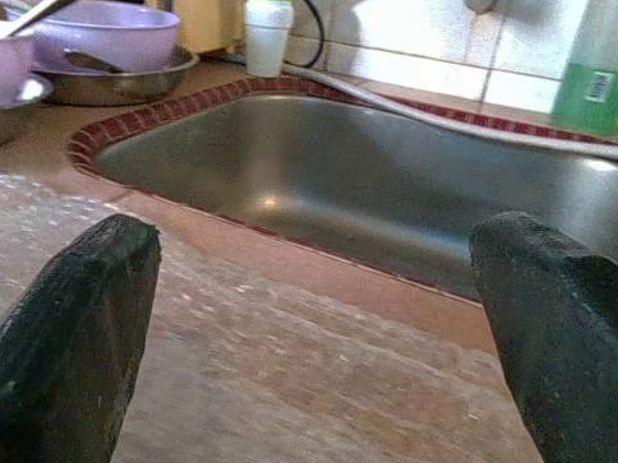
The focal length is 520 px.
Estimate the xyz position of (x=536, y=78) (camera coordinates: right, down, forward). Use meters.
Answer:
(0.233, -0.158, 0.533)

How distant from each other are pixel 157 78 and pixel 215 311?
0.891ft

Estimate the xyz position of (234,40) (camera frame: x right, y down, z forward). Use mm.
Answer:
(-90, -229, 597)

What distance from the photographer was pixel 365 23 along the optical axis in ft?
1.889

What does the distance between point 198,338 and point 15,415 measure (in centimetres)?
11.9

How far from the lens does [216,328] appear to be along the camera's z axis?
177 millimetres

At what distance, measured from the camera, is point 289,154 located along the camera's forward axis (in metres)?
0.558

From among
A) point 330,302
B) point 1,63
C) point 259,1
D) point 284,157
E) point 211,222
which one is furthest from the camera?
point 284,157

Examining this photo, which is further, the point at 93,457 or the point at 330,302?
the point at 330,302

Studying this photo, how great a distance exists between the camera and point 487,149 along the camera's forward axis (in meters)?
0.486

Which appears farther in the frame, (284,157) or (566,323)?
(284,157)

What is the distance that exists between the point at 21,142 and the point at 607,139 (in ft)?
1.579

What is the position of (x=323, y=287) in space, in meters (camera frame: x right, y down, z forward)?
(0.005, 0.022, 0.208)

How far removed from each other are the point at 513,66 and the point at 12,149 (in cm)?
47.5

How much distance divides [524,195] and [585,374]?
1.481ft

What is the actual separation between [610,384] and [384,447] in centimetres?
8.9

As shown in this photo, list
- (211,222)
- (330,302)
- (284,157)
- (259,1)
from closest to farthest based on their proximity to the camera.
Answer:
1. (330,302)
2. (211,222)
3. (259,1)
4. (284,157)

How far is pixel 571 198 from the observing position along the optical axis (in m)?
0.467

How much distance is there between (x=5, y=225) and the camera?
220mm

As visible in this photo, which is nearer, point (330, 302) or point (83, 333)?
point (83, 333)

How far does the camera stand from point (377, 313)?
19.7 centimetres

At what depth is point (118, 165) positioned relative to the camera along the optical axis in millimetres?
366

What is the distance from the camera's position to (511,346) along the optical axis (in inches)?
3.55
